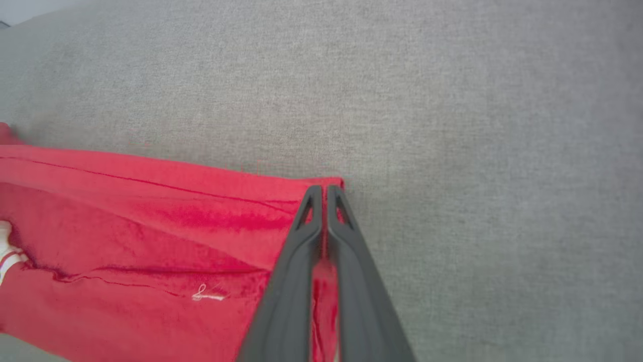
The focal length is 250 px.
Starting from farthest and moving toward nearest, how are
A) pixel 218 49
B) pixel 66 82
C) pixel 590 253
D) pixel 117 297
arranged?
pixel 66 82
pixel 218 49
pixel 117 297
pixel 590 253

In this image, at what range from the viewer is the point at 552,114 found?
6.11 inches

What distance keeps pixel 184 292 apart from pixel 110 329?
0.071 meters

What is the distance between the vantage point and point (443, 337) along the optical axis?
0.469 ft

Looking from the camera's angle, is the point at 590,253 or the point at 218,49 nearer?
the point at 590,253

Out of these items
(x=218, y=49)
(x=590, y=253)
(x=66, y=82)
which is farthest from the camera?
(x=66, y=82)

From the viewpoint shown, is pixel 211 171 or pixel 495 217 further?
pixel 211 171

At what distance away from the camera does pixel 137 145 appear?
21.7 centimetres

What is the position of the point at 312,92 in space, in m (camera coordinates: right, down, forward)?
(-0.006, -0.067, 0.193)

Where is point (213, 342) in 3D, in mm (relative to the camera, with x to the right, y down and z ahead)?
(-73, 111, 163)

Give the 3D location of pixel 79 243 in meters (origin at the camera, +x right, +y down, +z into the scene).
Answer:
(-0.215, 0.058, 0.209)

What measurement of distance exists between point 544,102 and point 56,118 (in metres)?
0.456

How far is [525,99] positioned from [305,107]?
15.3 centimetres

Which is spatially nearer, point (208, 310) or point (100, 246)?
point (208, 310)

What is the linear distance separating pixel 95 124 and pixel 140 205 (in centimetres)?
11.5

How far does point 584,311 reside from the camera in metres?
0.131

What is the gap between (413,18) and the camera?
19.5 centimetres

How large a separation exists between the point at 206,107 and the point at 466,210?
216mm

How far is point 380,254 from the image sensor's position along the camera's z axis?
6.19 inches

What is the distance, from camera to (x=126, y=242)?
200 millimetres

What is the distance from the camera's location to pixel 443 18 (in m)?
0.190

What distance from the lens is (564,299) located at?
5.28 inches

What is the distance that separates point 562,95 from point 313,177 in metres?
0.177
